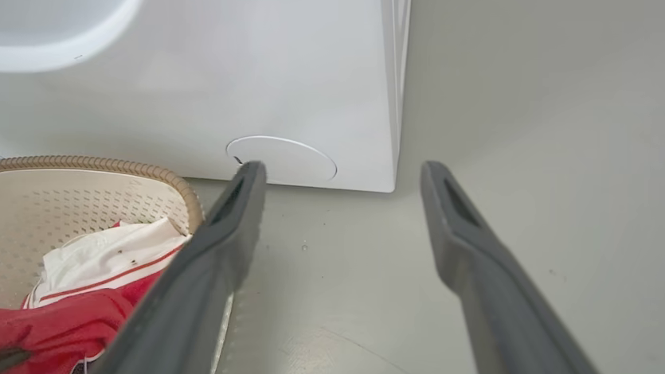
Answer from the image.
<question>depth of the round cap at (x=282, y=157)
(A) 222 mm
(B) 125 mm
(C) 393 mm</question>
<answer>(C) 393 mm</answer>
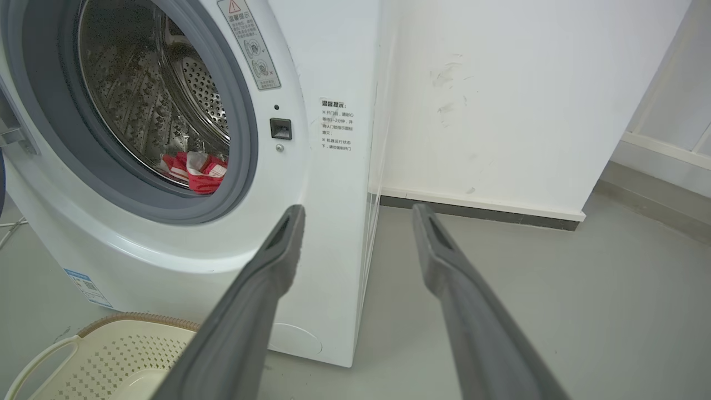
<question>depth of point (x=343, y=101)
(A) 247 mm
(B) 128 mm</question>
<answer>(A) 247 mm</answer>
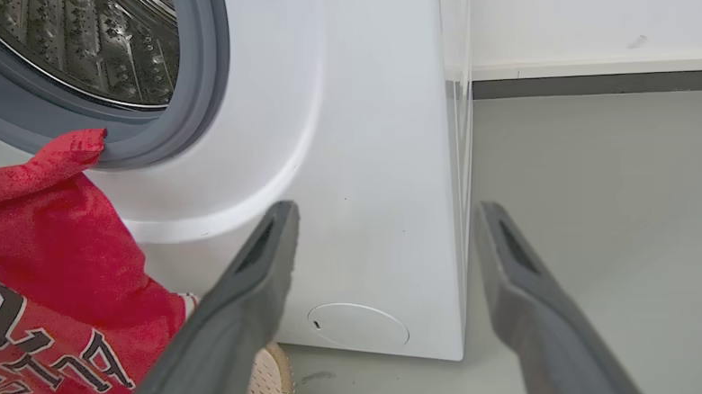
<question>depth of the dark skirting at (x=660, y=80)
(A) 801 mm
(B) 1611 mm
(C) 564 mm
(D) 1136 mm</question>
<answer>(A) 801 mm</answer>
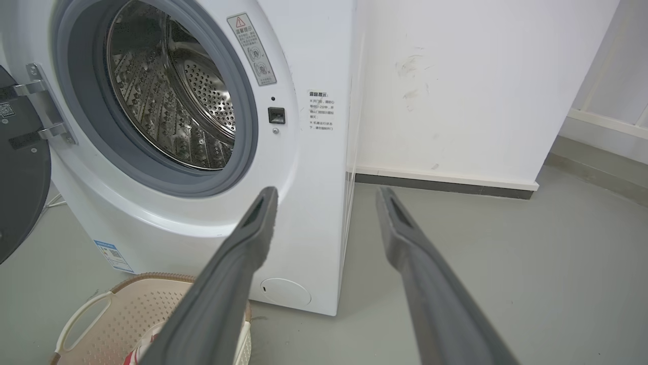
<question>depth of point (x=98, y=56)
(A) 419 mm
(B) 840 mm</question>
<answer>(A) 419 mm</answer>
